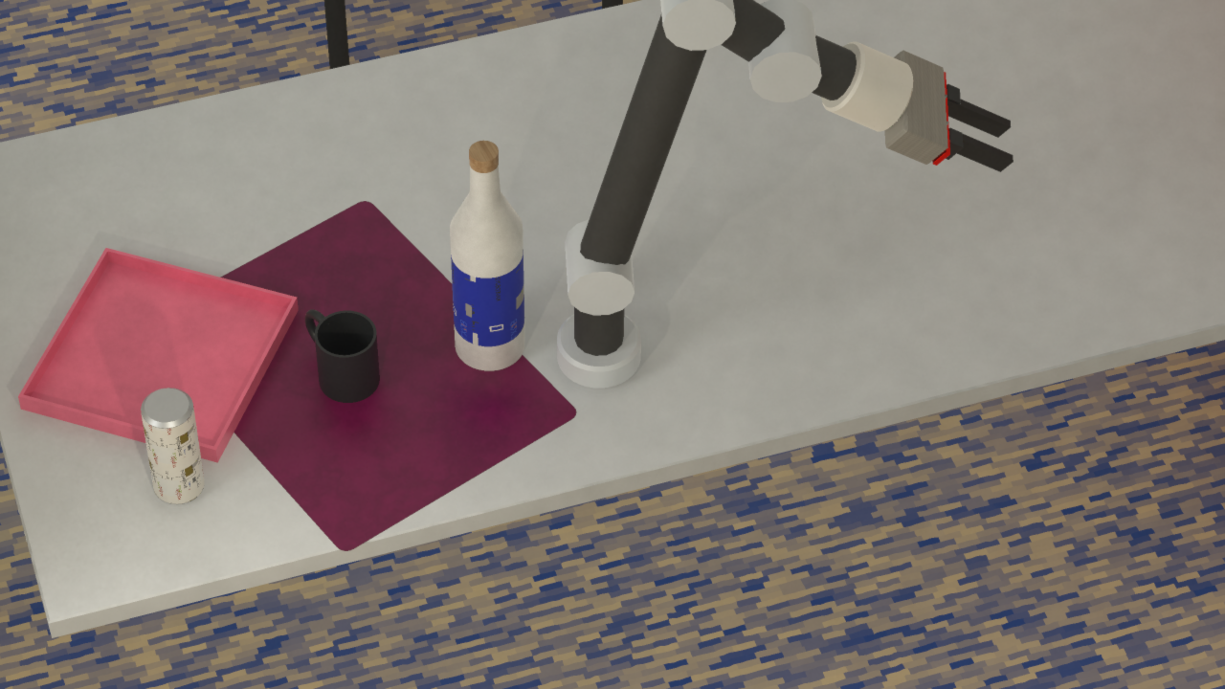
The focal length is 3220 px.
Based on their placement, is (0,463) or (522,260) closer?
(522,260)

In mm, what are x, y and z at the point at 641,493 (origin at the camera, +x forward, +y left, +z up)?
(4163, -38, -192)

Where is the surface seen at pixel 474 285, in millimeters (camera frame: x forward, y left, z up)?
(3368, 145, 62)

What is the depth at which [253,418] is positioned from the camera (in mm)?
3424

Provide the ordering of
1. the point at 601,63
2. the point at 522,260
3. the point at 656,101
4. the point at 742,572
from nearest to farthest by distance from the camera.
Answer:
the point at 656,101
the point at 522,260
the point at 601,63
the point at 742,572

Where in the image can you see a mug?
[345, 354]

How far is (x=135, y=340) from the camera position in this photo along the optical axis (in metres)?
3.490

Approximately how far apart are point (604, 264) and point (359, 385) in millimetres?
304

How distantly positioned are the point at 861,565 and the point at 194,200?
101.4cm

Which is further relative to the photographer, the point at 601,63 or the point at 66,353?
the point at 601,63

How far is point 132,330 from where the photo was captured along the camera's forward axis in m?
3.499

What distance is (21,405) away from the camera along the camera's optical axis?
342.4 cm

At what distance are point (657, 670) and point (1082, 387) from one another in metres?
0.731

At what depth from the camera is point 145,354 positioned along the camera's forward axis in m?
3.477

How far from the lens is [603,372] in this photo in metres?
3.431

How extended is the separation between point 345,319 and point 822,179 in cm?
59.2

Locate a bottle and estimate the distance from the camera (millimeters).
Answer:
(487, 269), 3345 millimeters

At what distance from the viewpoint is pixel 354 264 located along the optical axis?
3.568 metres

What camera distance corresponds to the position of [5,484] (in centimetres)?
416.4
